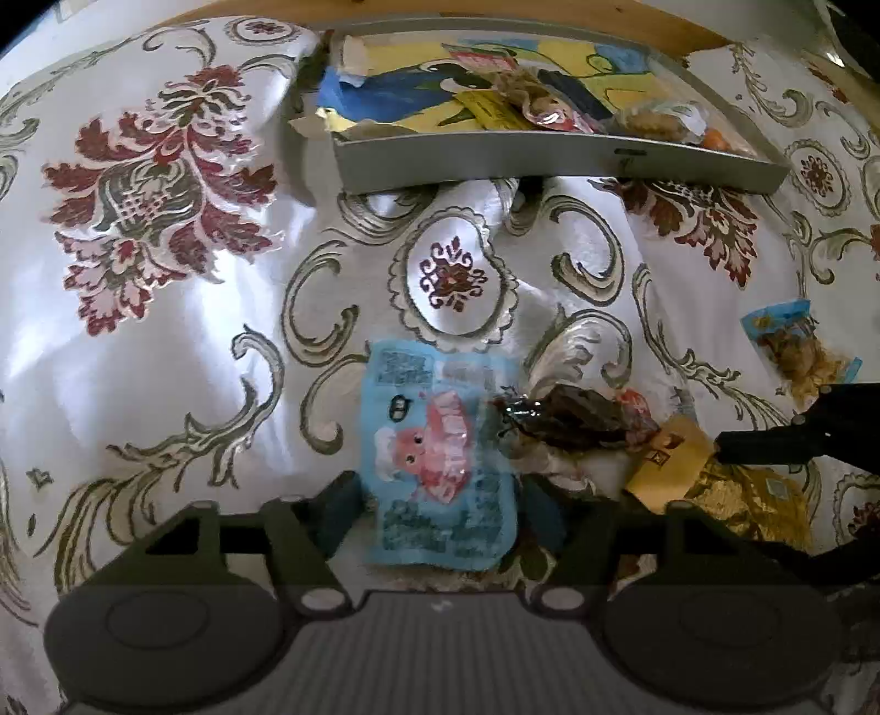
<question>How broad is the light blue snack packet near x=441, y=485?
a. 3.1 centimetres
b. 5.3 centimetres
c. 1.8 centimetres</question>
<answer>b. 5.3 centimetres</answer>
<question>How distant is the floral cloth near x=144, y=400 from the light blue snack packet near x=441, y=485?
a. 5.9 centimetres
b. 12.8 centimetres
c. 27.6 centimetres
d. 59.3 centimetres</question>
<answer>b. 12.8 centimetres</answer>
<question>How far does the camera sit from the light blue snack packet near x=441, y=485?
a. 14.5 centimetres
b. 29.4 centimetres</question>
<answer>a. 14.5 centimetres</answer>
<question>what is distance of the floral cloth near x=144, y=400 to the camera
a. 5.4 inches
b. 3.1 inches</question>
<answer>a. 5.4 inches</answer>
